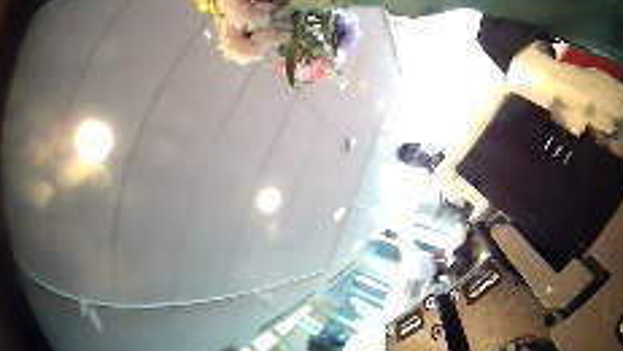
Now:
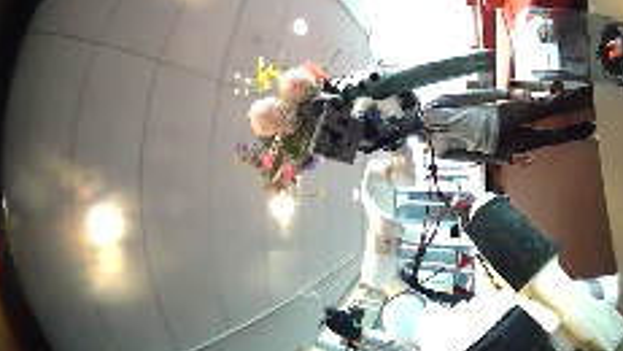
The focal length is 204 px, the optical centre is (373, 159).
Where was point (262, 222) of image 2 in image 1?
[246, 211]
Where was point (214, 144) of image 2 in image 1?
[232, 114]
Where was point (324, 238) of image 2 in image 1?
[297, 247]
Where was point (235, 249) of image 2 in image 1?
[211, 226]
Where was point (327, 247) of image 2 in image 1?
[296, 255]
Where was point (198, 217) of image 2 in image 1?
[188, 178]
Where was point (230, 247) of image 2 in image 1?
[207, 221]
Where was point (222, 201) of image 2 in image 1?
[217, 172]
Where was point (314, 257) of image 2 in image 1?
[280, 261]
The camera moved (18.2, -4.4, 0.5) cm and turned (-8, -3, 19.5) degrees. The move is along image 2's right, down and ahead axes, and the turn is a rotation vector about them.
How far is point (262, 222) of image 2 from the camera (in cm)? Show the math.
Match in image 1: (246, 211)
Lens distortion: too large to triangulate
Depth by eye: about 179.9 cm
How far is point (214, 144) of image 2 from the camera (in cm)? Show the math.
Match in image 1: (232, 114)
Lens distortion: too large to triangulate
Depth by eye: about 139.2 cm
